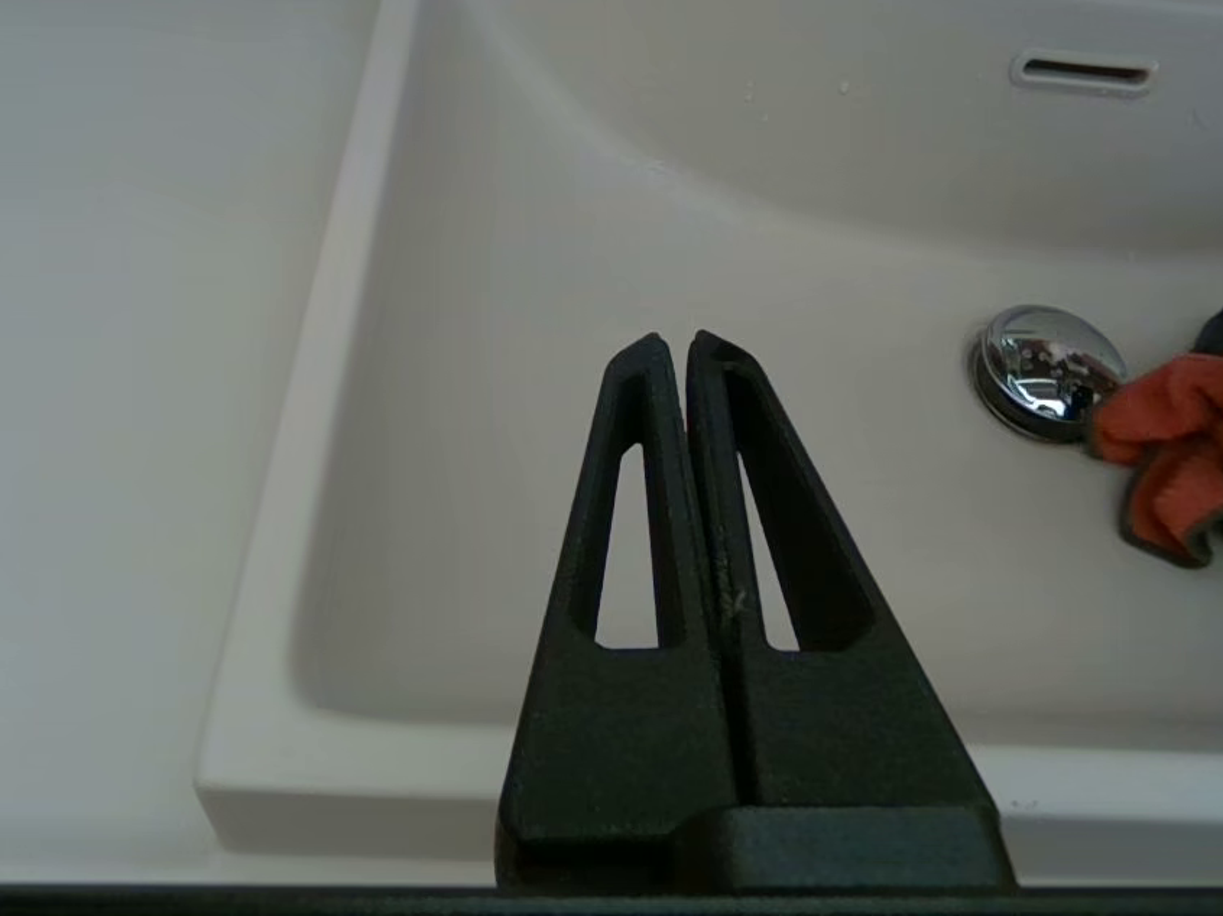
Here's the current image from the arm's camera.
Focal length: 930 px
Suppose a camera move to centre the red-orange towel @ column 1189, row 431 is too small. Which side of centre will the red-orange towel @ column 1189, row 431 still be on, left or right?
right

To keep a napkin apart from the red-orange towel @ column 1189, row 431, which side of the photo, right or left, should it be placed on?
left

